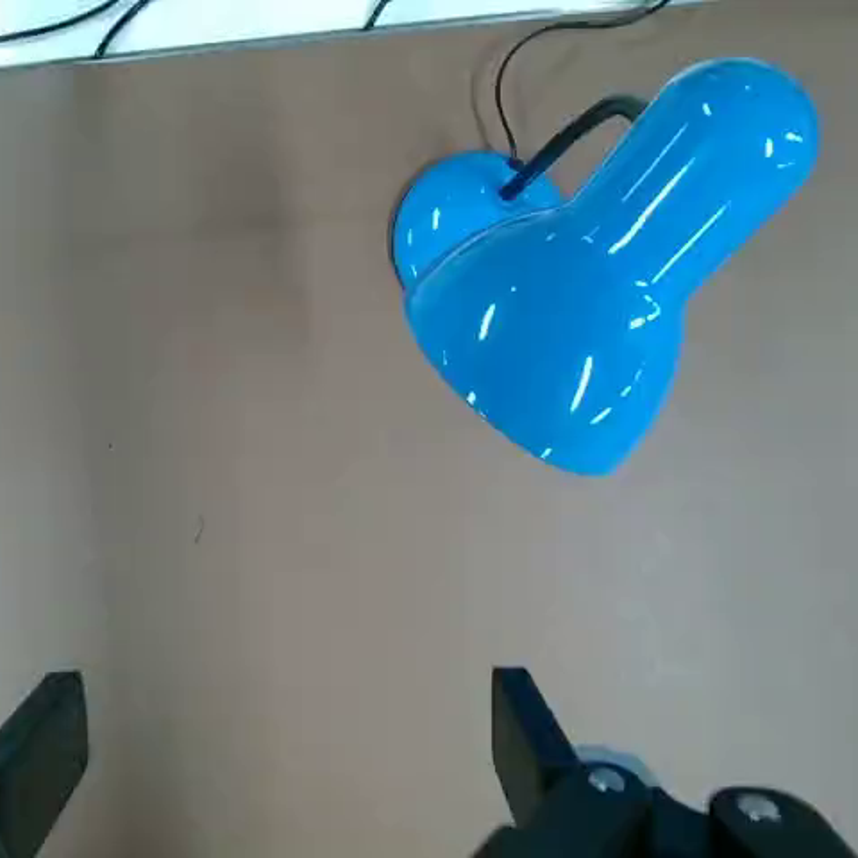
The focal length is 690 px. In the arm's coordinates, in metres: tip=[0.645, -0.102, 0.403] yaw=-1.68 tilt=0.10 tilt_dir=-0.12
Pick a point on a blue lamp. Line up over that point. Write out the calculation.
Blue lamp: pixel (547, 302)
Where the gripper would land: (323, 494)
Gap right in the picture ≈ 0.079 m
Gap up in the picture ≈ 0.095 m
Picture right, in the arm's axes = (cos(yaw), sin(yaw)) = (cos(-1.68), sin(-1.68)) = (-0.109, -0.994)
Picture up, in the arm's axes = (-sin(yaw), cos(yaw)) = (0.994, -0.109)
Move = gap right · picture right + gap up · picture up = 0.079 · (-0.109, -0.994) + 0.095 · (0.994, -0.109) = (0.086, -0.089) m
Goal = tip + move = (0.645, -0.102) + (0.086, -0.089) = (0.731, -0.191) m
Length of the move = √(0.086² + (-0.089)²) = 0.124 m
Lined up to begin with (within 0.02 m)? 0.124 ≥ 0.02, so no
